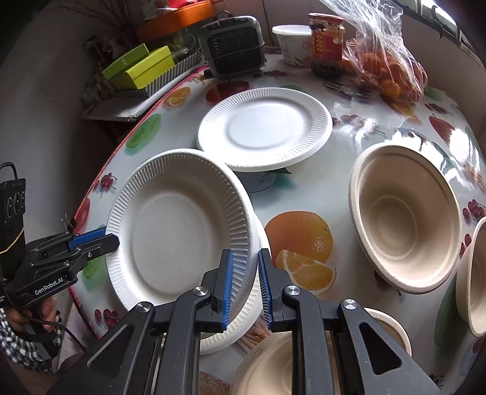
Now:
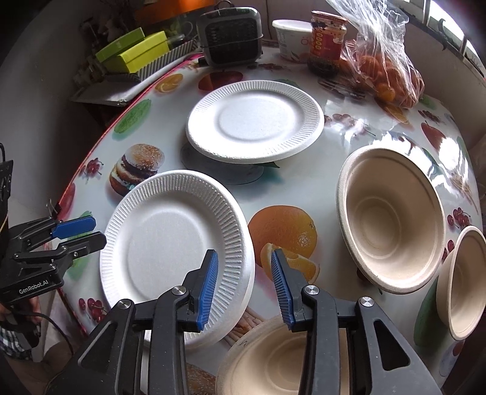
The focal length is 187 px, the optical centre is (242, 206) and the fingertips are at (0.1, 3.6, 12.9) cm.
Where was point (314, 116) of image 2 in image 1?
[322, 120]
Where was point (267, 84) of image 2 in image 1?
[273, 91]
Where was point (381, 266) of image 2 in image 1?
[398, 266]
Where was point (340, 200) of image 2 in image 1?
[352, 201]
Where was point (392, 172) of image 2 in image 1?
[403, 168]
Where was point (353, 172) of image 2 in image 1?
[364, 172]
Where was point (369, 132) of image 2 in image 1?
[378, 130]
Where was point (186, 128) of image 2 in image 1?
[197, 140]
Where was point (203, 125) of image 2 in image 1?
[213, 136]
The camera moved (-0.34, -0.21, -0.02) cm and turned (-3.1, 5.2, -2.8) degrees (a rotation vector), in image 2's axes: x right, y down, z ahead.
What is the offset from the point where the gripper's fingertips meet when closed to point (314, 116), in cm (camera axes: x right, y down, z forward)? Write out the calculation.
In image 1: (322, 120)
Lens distortion: too large to triangulate
Estimated depth ~ 20.2 cm
Right of the camera ~ 9.0 cm
Down from the camera ~ -11.1 cm
Offset = (right, down, depth) - fingertips = (9.0, -11.1, 20.2) - (0.1, 3.6, 12.9) = (8.9, -14.7, 7.3) cm
Would closing now pinch that exact spot? no
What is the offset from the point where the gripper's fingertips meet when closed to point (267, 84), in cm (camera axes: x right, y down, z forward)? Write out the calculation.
In image 1: (273, 91)
Lens distortion: too large to triangulate
Estimated depth ~ 24.7 cm
Right of the camera ~ 3.8 cm
Down from the camera ~ -19.0 cm
Offset = (right, down, depth) - fingertips = (3.8, -19.0, 24.7) - (0.1, 3.6, 12.9) = (3.7, -22.6, 11.8) cm
Would closing now pinch that exact spot? no
